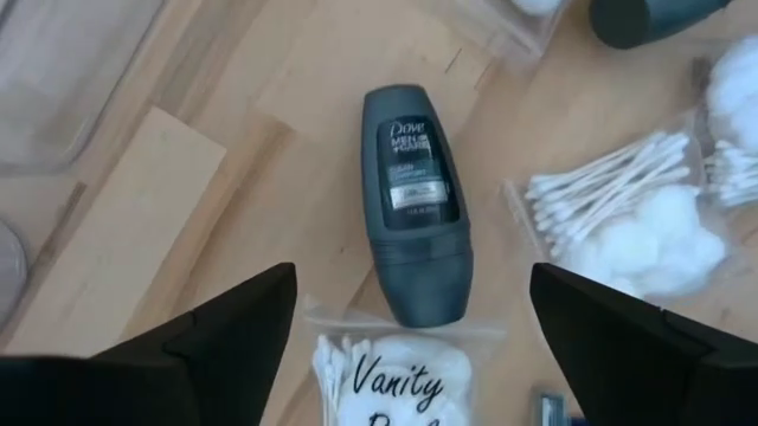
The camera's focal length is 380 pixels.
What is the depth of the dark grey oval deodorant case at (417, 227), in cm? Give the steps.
Actual size ≈ 10.8 cm
Edge pixels: (385, 86), (440, 324)
Size in the image = √((440 − 385)² + (324 − 86)²) = 244 px
Distance = focal length × actual size / size in the image = 380 × 10.8 / 244 = 16.8 cm
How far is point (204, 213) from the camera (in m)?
0.192
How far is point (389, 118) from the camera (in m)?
0.170
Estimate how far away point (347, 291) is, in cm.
20.0
